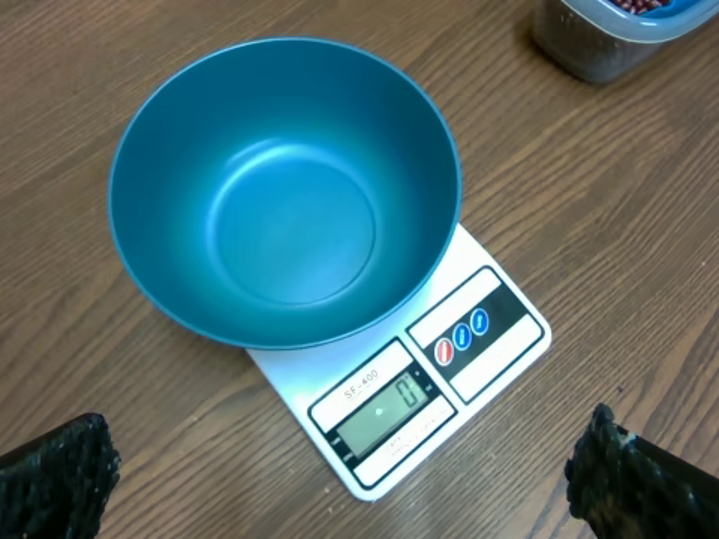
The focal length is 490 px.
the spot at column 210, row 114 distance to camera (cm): 27.1
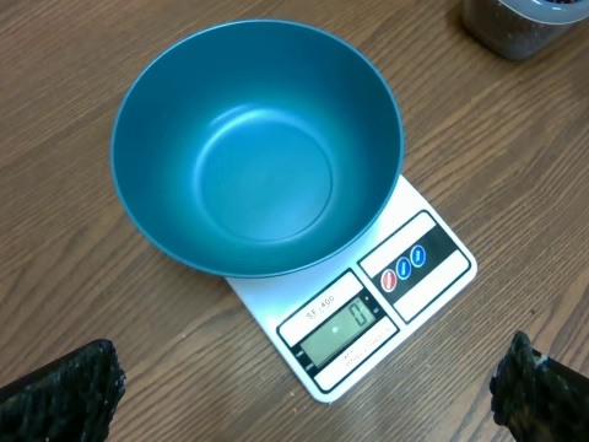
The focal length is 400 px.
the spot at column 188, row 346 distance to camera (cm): 28.8
